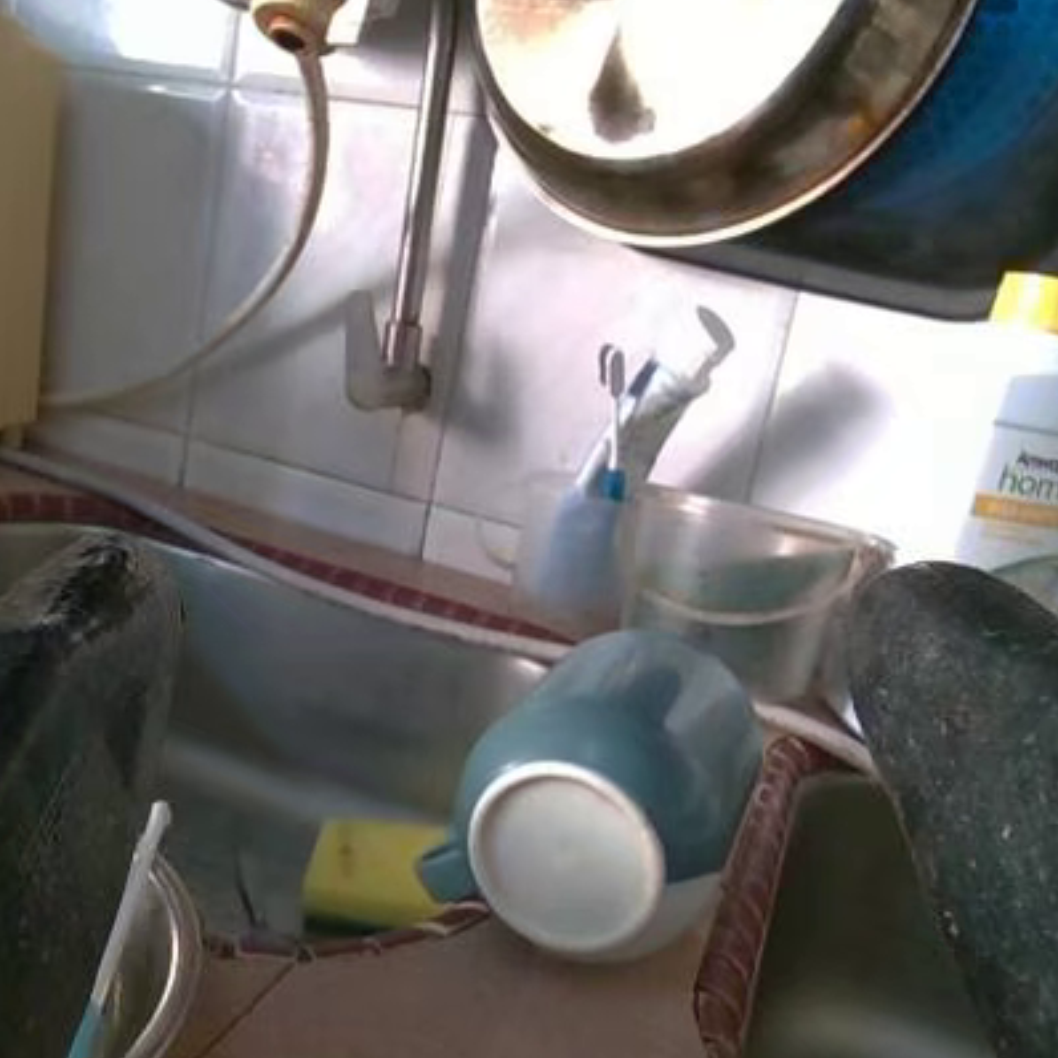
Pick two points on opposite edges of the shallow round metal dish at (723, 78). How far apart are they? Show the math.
Physical size ≈ 22.2 cm
Edges: (485, 78), (934, 78)
Size in pixels = 934 - 485 = 449 px
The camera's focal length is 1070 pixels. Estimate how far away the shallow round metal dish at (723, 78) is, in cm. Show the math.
Distance = focal length × physical size / size in pixels = 1070 × 22.2 / 449 = 52.9 cm
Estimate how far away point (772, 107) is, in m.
0.485
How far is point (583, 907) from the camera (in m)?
0.290
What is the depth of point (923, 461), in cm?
49.5
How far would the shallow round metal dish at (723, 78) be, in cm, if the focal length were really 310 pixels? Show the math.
Distance = focal length × physical size / size in pixels = 310 × 22.2 / 449 = 15.3 cm
